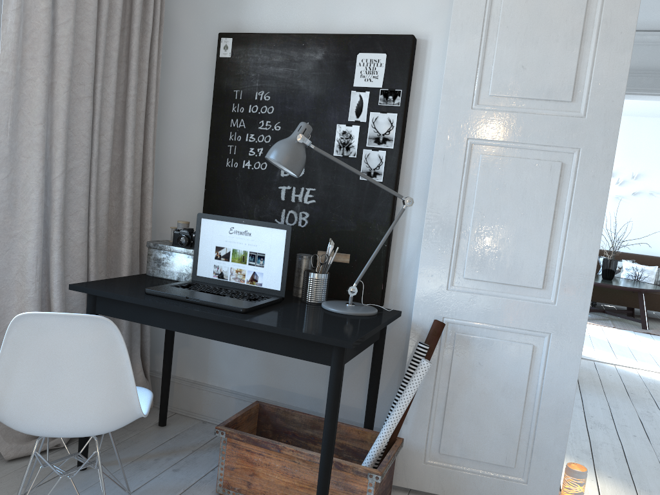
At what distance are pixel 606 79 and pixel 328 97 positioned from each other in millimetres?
1114

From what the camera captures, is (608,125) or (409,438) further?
(409,438)

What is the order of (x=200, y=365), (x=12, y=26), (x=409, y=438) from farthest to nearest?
(x=200, y=365), (x=409, y=438), (x=12, y=26)

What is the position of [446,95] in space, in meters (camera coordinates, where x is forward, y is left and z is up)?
(2.24, -0.46, 0.64)

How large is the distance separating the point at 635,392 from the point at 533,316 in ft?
8.54

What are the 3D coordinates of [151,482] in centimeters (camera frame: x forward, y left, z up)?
(228, 71, -89)

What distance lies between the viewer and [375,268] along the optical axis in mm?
2510

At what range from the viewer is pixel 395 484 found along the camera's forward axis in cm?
242

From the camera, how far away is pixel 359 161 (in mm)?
2502

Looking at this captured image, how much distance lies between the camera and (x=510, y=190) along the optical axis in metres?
2.22

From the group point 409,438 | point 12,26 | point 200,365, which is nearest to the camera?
point 12,26

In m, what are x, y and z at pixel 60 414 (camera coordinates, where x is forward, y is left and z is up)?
(1.62, 0.77, -0.44)

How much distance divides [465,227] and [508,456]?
943mm

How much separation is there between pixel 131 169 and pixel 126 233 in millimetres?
298

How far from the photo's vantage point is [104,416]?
5.47 feet

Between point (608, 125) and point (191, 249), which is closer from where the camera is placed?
point (608, 125)

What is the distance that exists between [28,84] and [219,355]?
1.48 metres

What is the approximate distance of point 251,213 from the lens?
2.71 meters

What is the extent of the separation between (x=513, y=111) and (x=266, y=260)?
1.13 meters

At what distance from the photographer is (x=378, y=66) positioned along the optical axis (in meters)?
2.45

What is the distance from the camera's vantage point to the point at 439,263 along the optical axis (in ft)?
7.55

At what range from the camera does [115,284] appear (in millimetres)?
2290

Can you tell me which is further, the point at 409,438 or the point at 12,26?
the point at 409,438
